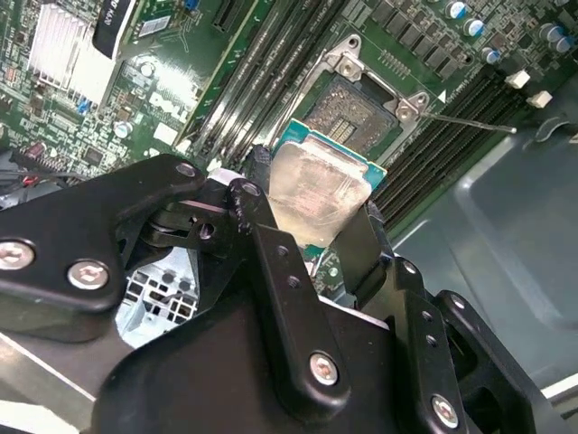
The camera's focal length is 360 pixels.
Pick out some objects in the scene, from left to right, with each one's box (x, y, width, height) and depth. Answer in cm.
1. green motherboard: [0, 0, 578, 232]; 21.6 cm
2. silver heatsink: [28, 4, 88, 101]; 20.5 cm
3. metal CPU socket: [303, 77, 94, 78]; 22.6 cm

